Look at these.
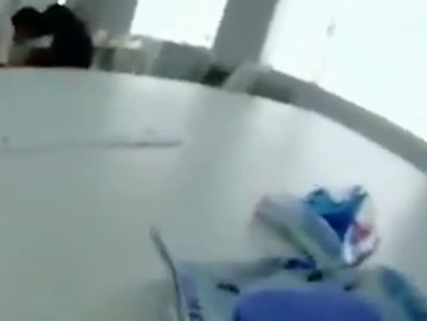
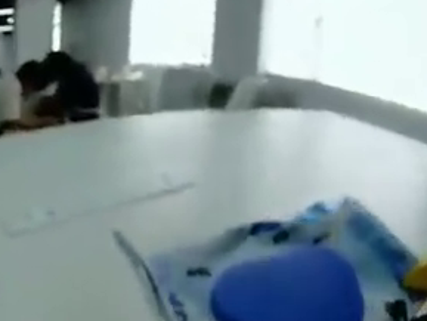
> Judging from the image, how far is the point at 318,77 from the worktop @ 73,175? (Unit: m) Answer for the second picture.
roughly 2.38 metres
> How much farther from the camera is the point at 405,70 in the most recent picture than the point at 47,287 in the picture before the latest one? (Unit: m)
1.80 metres
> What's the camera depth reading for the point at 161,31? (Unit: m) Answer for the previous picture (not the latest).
roughly 3.71 metres
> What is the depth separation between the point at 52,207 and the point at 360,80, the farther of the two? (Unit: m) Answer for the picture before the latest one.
roughly 1.98 metres
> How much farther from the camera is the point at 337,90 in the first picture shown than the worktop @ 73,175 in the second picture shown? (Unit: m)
1.83 metres
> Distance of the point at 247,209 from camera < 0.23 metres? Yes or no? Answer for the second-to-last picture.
no
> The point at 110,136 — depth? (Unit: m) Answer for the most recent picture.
roughly 0.77 metres
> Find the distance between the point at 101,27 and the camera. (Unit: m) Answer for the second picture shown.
roughly 4.68 metres
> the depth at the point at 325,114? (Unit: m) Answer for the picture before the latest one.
roughly 2.37 metres
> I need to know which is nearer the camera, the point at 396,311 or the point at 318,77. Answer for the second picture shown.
the point at 396,311
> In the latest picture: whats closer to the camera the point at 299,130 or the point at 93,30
the point at 299,130
